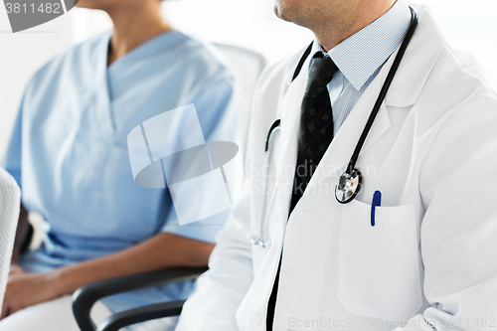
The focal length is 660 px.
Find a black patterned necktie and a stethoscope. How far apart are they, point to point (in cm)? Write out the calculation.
Black patterned necktie: pixel (314, 123), depth ≈ 91.9 cm
Stethoscope: pixel (351, 172), depth ≈ 83.9 cm
Offset across the image ≈ 7.7 cm
Depth offset = 91.9 − 83.9 = 8.0 cm
Straight-line distance = √(offset across the image² + depth offset²) = √(7.7² + 8.0²) = 11.1 cm
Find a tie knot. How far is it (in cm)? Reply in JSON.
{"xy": [320, 73], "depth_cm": 93.6}
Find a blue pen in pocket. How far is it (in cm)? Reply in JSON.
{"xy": [375, 205], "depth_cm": 82.3}
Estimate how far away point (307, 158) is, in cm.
91.7
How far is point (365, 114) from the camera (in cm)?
86.1
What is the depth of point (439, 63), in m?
0.831
